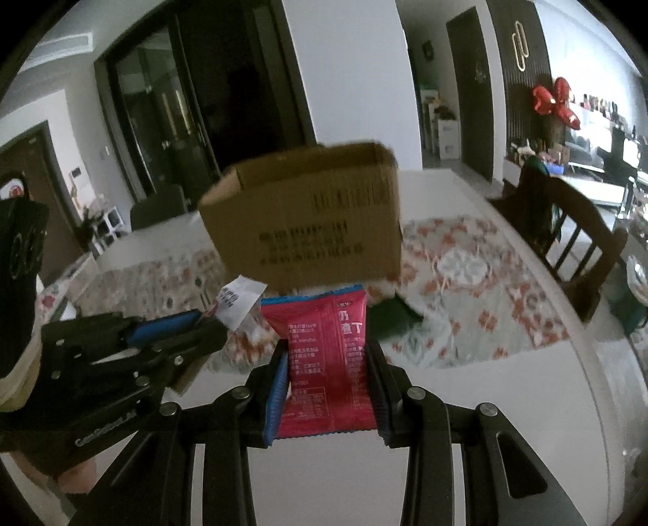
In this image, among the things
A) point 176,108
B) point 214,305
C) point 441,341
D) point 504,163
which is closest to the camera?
point 214,305

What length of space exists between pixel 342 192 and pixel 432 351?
18.2cm

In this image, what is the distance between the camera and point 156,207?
800 millimetres

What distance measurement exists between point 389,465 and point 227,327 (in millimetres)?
162

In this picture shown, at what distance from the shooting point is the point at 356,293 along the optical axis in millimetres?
124

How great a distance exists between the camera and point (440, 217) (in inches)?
16.20

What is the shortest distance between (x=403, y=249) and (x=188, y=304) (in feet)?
1.155

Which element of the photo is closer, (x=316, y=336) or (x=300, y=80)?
(x=316, y=336)

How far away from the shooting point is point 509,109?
56.15 inches

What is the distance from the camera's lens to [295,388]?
0.099 metres

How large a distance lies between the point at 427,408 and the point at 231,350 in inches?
10.24

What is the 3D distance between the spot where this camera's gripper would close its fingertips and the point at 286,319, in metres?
0.030

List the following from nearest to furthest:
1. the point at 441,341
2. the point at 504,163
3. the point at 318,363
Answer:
the point at 318,363
the point at 441,341
the point at 504,163

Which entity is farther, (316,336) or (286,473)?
(286,473)

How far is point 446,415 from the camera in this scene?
6.0 centimetres

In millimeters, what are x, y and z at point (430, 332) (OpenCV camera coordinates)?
(108, 56, 243)

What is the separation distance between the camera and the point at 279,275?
321mm

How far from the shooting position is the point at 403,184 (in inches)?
21.90

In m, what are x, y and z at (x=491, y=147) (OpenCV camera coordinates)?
(1.763, -1.422, 2.001)

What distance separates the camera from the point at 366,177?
8.96 inches

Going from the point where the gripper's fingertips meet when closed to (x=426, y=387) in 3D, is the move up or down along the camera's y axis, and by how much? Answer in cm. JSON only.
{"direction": "down", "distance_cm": 6.2}

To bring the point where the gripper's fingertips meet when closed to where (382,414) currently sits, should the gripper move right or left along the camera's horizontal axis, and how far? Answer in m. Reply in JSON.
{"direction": "right", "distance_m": 0.017}

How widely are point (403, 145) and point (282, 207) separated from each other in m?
1.292

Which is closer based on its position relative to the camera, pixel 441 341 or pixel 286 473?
pixel 286 473

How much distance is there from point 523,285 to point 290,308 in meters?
0.303

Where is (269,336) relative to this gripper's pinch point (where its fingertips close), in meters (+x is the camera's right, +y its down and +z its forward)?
(-0.069, 0.030, 0.149)

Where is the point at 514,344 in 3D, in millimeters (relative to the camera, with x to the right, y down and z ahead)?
(196, 69, 202)
